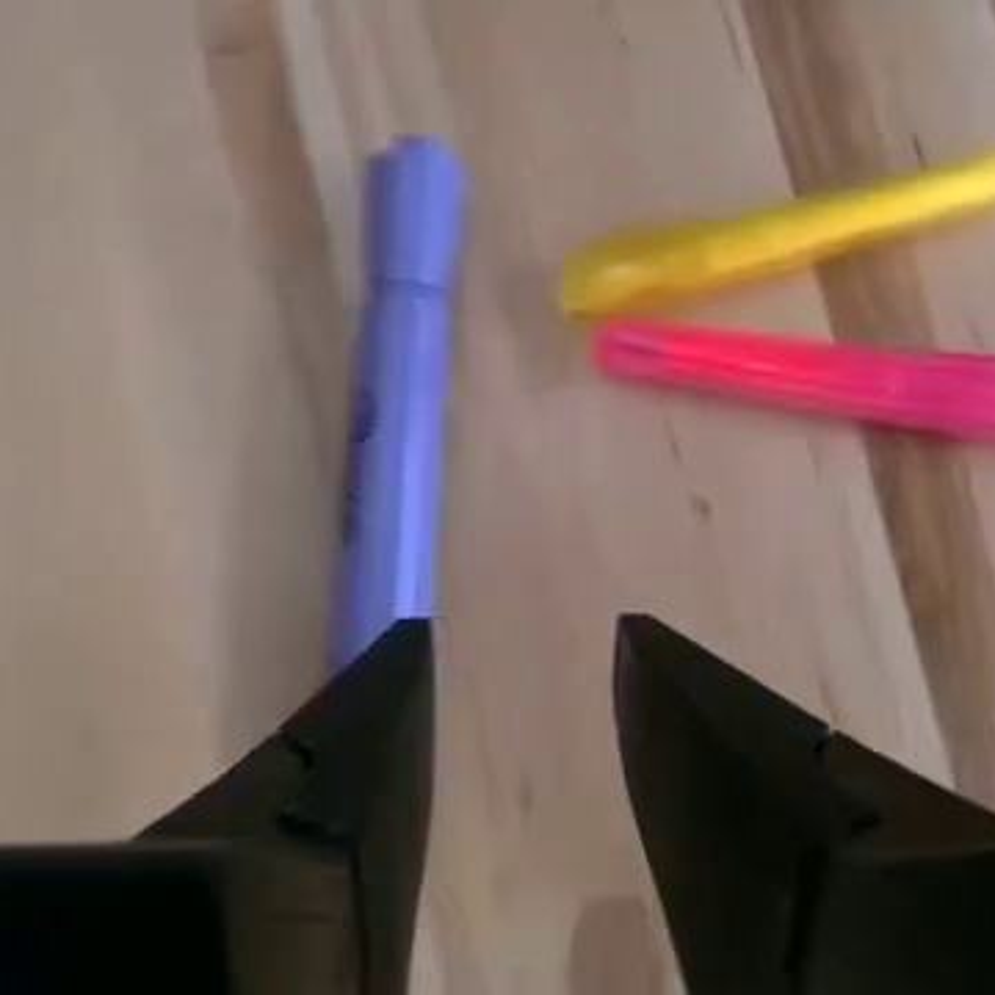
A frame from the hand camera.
[INFO] gripper tip distance to the pink marker at (988, 399): 10.2 centimeters
[INFO] the yellow marker at (648, 266) up/down offset (gripper frame): Up 3.8 centimeters
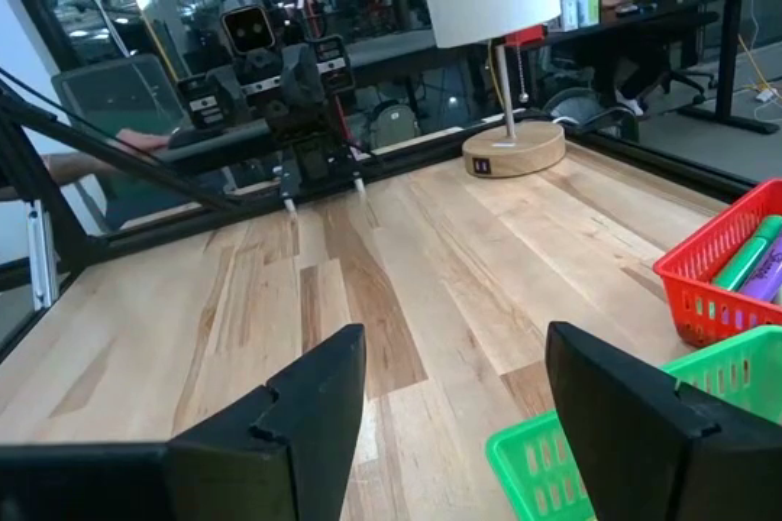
[INFO] gripper tip distance to the red tray at (716, 313): 22.1 centimeters
[INFO] the green tray at (766, 369) up/down offset (gripper frame): Down 7.0 centimeters
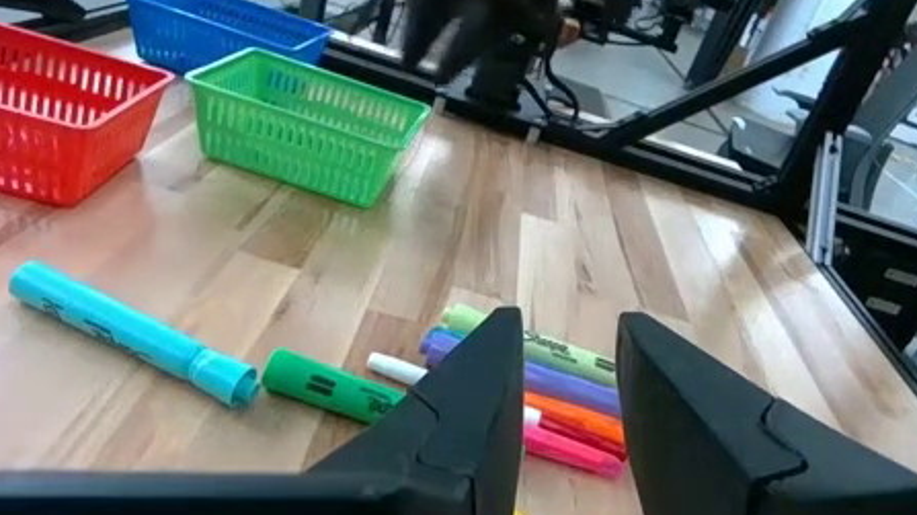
[INFO] gripper tip distance to the blue marker at (46, 288): 29.5 centimeters
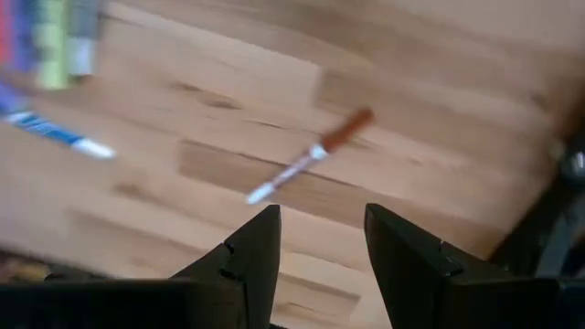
[INFO] gripper tip distance to the light green marker at (51, 26): 24.4 centimeters
